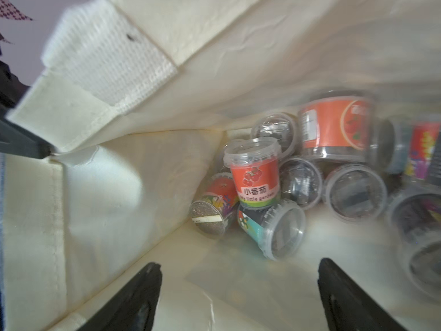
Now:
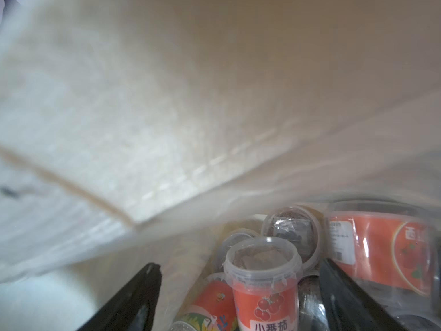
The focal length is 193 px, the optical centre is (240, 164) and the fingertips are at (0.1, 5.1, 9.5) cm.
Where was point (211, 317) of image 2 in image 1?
[218, 196]
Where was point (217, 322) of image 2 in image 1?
[222, 198]
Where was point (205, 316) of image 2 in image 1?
[213, 195]
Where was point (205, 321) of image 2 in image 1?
[214, 198]
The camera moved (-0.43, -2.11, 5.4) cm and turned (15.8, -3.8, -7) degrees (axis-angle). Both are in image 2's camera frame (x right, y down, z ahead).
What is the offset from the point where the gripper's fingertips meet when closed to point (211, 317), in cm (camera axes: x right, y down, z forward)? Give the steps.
Same point in image 1: (218, 196)
Lens distortion: small, but non-square pixels can throw off triangulation
Estimated depth ≈ 18.0 cm
Right of the camera ≈ -2.7 cm
Down from the camera ≈ 13.4 cm
Offset = (right, down, depth) - fingertips = (-2.7, 13.4, 18.0) - (0.1, 5.1, 9.5) = (-2.8, 8.3, 8.5) cm
Between the fingers? no
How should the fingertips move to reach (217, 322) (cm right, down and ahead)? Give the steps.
Same point in image 1: (222, 198)
Lens distortion: small, but non-square pixels can throw off triangulation
Estimated depth ≈ 17.9 cm
Right of the camera ≈ -2.1 cm
Down from the camera ≈ 13.8 cm
Offset = (right, down, depth) - fingertips = (-2.1, 13.8, 17.9) - (0.1, 5.1, 9.5) = (-2.2, 8.7, 8.4) cm
Between the fingers? no
